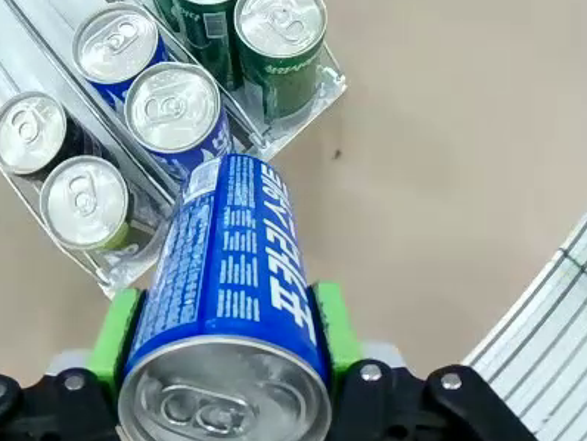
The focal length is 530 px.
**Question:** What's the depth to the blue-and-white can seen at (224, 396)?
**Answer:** About 11.1 cm from the camera.

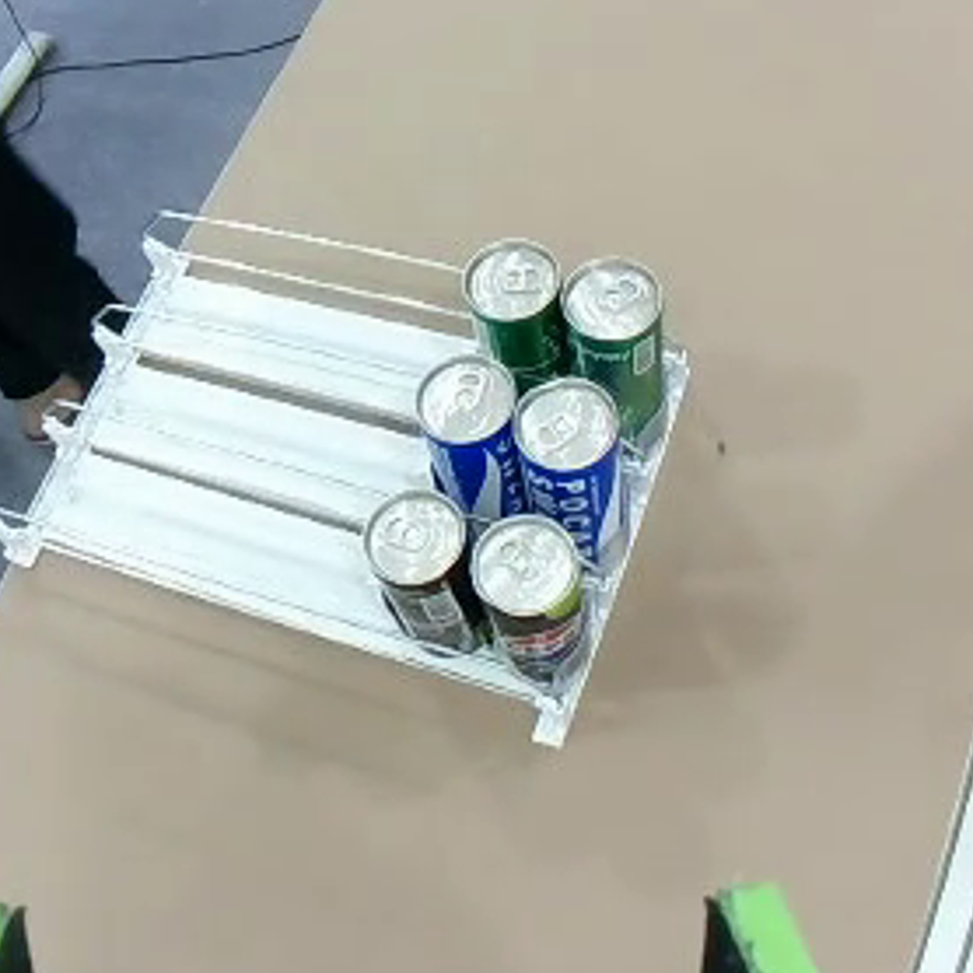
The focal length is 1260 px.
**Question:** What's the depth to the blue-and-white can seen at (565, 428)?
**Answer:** About 60.2 cm from the camera.

